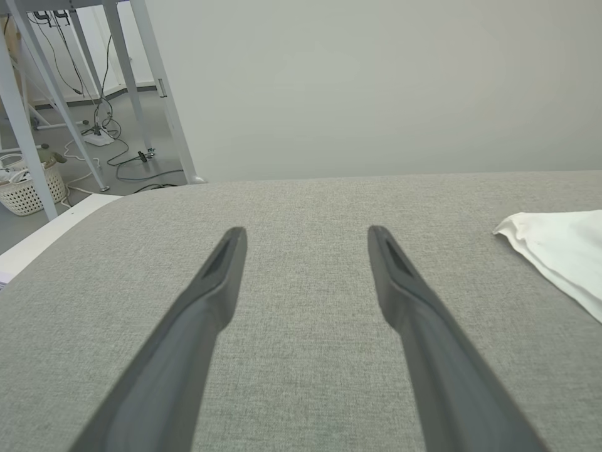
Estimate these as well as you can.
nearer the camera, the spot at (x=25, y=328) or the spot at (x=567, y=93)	The spot at (x=25, y=328).
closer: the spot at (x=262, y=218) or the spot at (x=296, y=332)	The spot at (x=296, y=332).
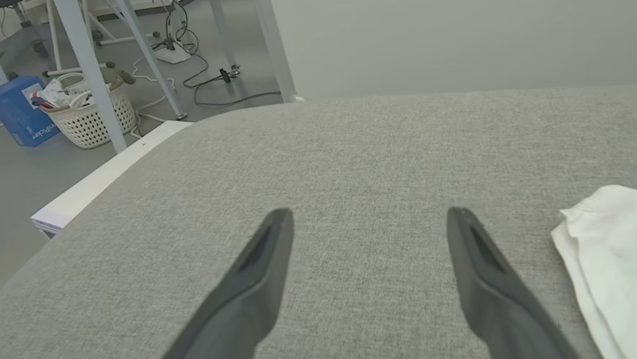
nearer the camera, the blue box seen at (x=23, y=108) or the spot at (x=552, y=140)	The spot at (x=552, y=140).
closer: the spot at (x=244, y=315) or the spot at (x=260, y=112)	The spot at (x=244, y=315).
